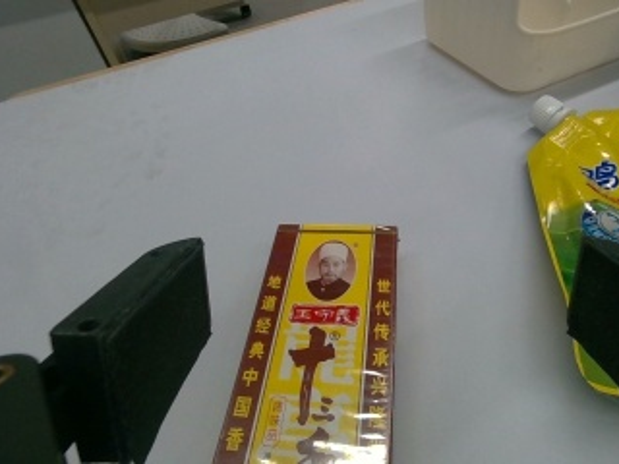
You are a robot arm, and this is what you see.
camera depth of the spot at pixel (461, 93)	0.308 meters
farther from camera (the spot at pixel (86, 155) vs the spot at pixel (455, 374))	The spot at pixel (86, 155)
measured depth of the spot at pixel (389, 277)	0.179 meters
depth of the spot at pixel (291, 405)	0.148 meters
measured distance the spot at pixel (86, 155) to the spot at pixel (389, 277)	0.251 meters
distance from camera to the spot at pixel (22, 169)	0.316 meters
